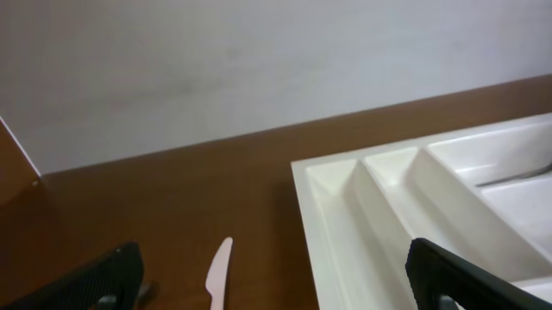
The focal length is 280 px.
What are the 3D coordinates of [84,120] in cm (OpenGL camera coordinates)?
(-41.7, 7.7, -60.0)

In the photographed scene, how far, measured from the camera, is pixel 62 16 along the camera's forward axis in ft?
1.690

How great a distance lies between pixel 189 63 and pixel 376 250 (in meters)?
0.480

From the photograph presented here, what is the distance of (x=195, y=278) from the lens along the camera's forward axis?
31.2 cm

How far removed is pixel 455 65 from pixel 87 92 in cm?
77.6

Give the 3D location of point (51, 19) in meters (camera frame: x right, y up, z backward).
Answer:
(-0.419, 0.254, -0.515)

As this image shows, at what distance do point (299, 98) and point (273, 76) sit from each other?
0.073m

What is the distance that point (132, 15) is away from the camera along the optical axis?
52.0 centimetres

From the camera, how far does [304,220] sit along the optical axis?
0.290 meters

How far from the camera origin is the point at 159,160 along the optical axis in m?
0.598

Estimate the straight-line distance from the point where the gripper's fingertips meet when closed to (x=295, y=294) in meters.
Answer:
0.205

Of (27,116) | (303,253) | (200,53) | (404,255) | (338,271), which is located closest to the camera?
(404,255)

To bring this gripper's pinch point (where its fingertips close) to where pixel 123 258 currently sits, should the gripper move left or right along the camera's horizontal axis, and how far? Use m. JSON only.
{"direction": "left", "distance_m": 0.046}

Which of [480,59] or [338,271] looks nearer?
[338,271]

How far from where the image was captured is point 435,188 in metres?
0.341

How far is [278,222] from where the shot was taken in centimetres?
36.5

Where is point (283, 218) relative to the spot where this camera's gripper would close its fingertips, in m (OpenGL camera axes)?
(0.009, -0.049, -0.275)

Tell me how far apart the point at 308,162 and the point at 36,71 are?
1.895ft

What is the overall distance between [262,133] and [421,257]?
1.782 feet

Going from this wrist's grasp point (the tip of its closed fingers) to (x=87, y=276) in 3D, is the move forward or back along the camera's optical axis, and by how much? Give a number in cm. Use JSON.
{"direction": "back", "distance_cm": 2.6}

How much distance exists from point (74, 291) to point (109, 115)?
63.1 centimetres

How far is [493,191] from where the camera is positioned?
28.6 centimetres

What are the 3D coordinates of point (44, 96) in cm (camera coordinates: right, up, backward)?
(-48.4, 12.3, -57.6)

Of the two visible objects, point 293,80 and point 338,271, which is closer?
point 338,271

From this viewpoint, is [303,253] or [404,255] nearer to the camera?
[404,255]

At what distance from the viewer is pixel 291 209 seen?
1.255 ft

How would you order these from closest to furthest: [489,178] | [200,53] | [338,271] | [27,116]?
[338,271] < [489,178] < [200,53] < [27,116]
